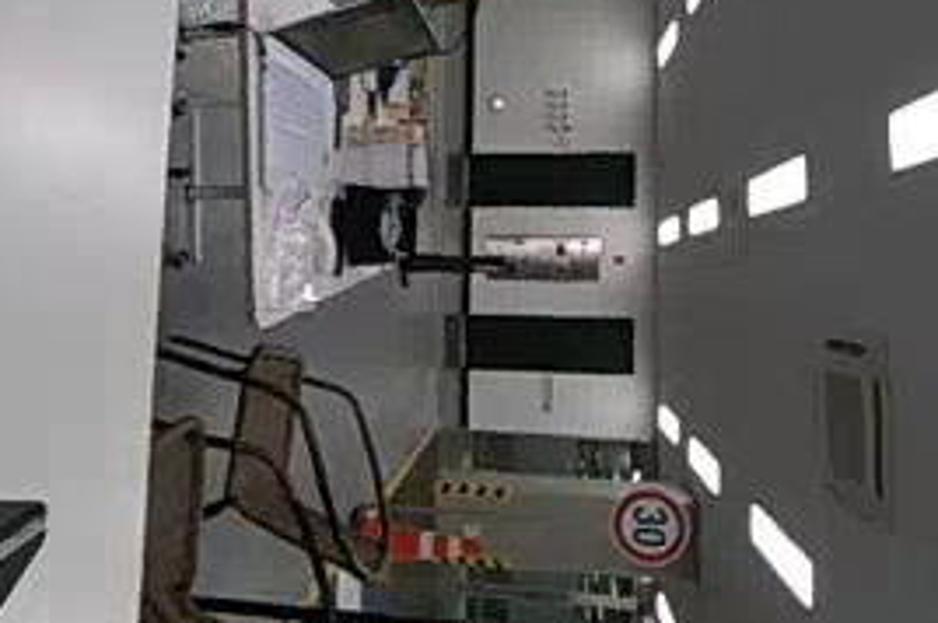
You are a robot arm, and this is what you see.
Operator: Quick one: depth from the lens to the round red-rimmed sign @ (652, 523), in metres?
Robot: 4.459 metres
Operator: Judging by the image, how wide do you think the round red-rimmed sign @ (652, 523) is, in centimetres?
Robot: 44.4 centimetres
